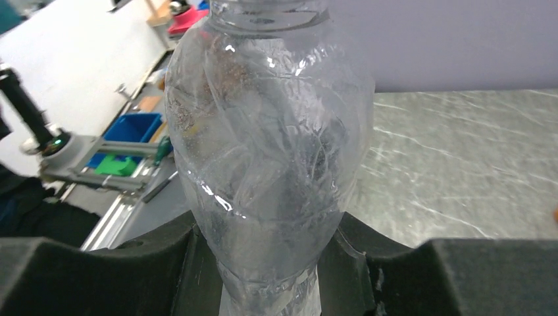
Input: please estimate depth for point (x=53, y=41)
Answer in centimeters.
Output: 202.6 cm from the camera.
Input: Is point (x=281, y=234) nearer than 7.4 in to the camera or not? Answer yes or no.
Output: Yes.
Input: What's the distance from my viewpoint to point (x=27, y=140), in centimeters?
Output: About 80.8 cm.
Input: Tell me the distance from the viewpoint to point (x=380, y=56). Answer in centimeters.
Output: Looks like 67.5 cm.
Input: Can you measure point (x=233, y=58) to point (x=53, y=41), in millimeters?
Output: approx 2660 mm
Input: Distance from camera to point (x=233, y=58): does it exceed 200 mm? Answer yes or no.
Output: No.
